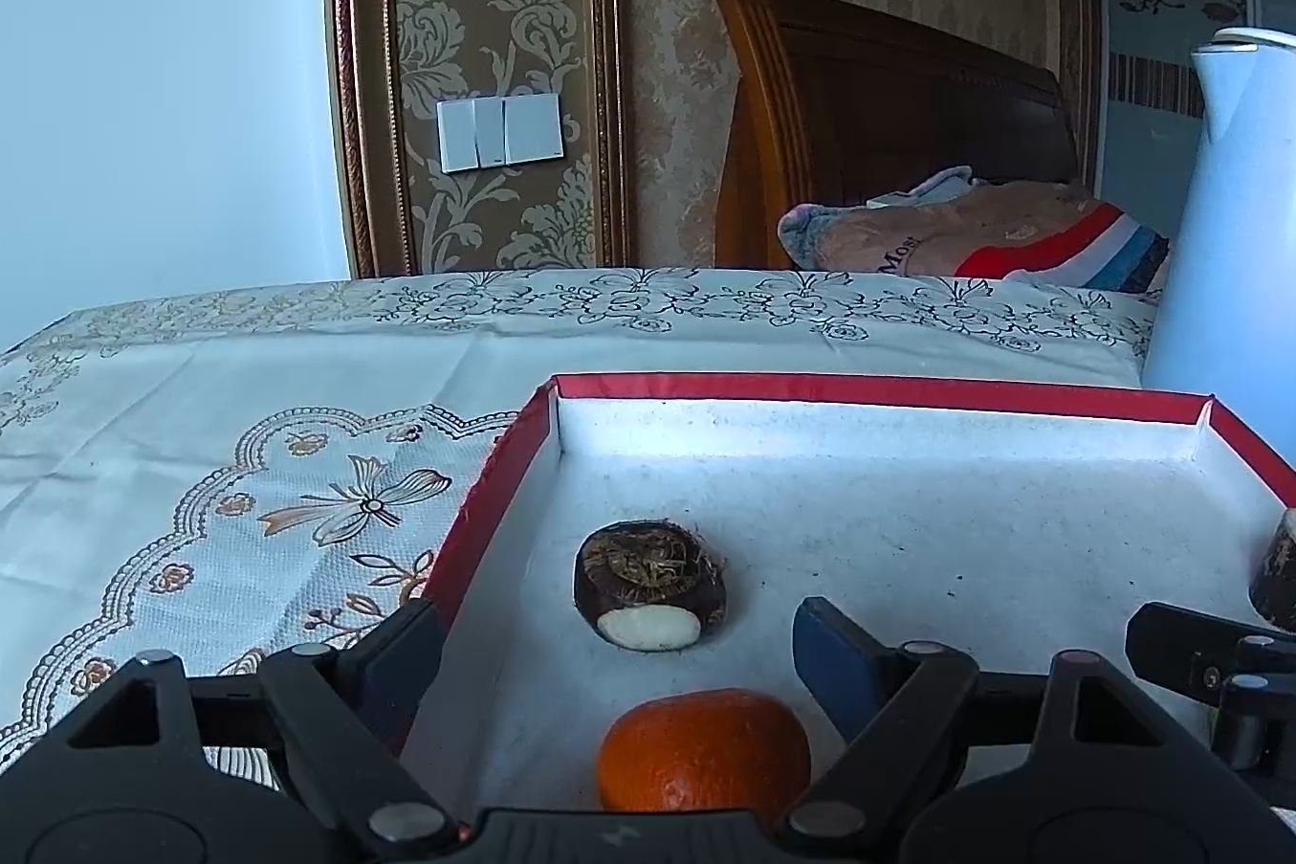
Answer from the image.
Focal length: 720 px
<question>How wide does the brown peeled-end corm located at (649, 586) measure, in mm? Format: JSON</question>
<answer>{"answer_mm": 41}</answer>
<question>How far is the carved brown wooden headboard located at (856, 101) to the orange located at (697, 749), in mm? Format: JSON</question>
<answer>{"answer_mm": 1315}</answer>
